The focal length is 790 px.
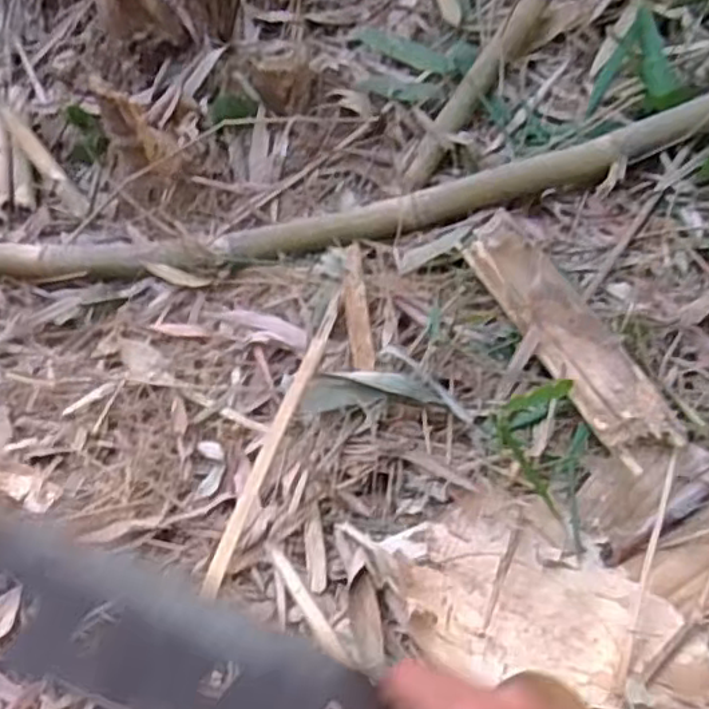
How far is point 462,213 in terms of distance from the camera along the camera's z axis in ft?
4.531

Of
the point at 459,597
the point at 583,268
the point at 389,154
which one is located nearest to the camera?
the point at 459,597

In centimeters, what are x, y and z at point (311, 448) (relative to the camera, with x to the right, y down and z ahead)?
(-6.0, 13.1, 109.0)

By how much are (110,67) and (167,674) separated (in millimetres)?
1606

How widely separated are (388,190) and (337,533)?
709mm

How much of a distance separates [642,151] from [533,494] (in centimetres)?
69.7

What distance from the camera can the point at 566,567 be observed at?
96.8cm

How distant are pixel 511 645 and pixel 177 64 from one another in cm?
129.6

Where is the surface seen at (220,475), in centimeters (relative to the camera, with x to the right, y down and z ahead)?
(-18.7, 16.8, 108.9)

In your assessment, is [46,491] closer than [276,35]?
Yes

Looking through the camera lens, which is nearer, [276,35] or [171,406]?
[171,406]

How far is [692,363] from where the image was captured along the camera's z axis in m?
1.127

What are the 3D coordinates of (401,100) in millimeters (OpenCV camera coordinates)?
(91, -488, 1514)

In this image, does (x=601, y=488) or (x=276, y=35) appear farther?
(x=276, y=35)

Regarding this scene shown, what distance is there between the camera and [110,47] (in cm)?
163.8

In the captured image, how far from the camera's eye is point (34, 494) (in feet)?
3.610

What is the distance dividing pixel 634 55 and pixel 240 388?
36.98 inches

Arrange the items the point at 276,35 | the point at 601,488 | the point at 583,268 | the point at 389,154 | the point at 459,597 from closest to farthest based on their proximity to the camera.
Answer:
1. the point at 459,597
2. the point at 601,488
3. the point at 583,268
4. the point at 389,154
5. the point at 276,35

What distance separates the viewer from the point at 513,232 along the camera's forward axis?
1.327 m

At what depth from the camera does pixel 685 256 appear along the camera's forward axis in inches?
48.26

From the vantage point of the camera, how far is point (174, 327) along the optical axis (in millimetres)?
1322

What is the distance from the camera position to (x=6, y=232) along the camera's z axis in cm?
157.7

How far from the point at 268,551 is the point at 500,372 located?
42.3 centimetres
